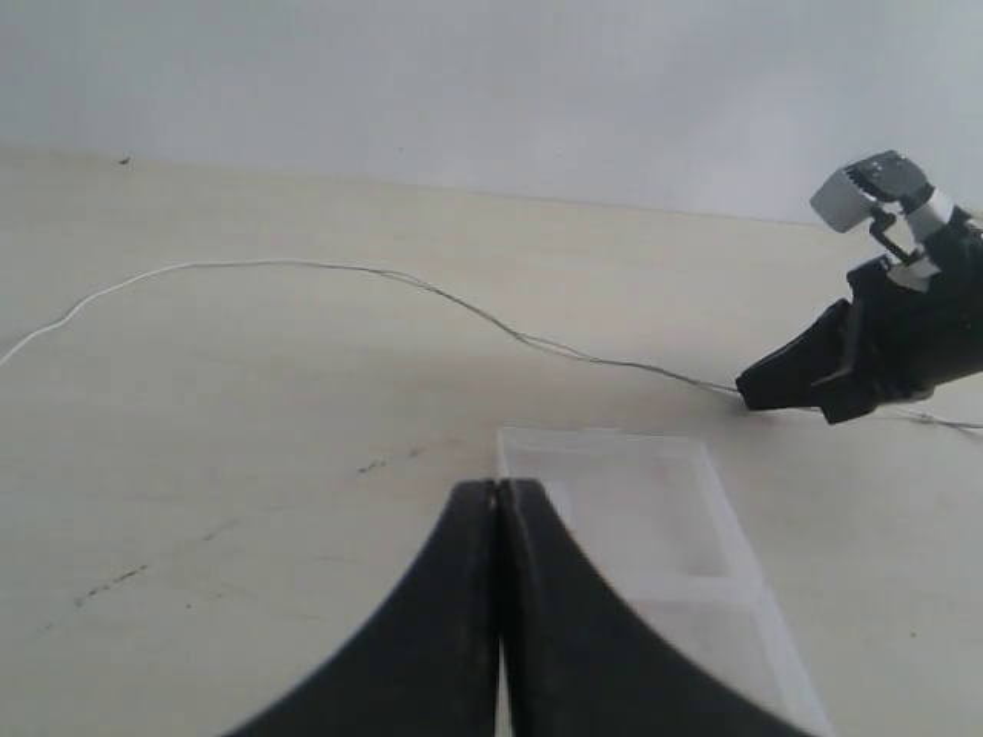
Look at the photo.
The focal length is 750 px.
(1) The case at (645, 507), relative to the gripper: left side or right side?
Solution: Right.
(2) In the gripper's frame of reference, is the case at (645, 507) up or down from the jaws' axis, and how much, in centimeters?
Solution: Down 14.1 cm.
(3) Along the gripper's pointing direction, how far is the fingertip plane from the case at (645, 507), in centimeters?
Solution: Around 22.2 cm.
